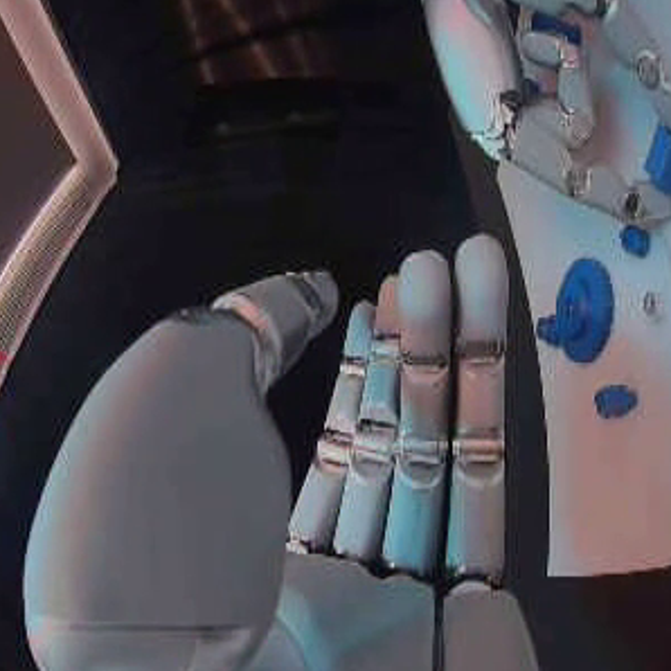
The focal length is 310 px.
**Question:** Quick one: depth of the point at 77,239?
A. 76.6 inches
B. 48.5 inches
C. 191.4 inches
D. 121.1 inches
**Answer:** B

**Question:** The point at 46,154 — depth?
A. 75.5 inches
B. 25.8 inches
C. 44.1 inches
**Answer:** C

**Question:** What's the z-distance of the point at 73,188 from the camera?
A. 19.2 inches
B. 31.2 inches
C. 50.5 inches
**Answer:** C

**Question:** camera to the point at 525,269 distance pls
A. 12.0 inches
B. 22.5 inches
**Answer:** A

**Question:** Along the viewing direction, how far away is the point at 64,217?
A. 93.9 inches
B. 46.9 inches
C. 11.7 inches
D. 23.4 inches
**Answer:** B

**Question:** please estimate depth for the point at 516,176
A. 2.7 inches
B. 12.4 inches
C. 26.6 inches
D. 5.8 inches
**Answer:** B

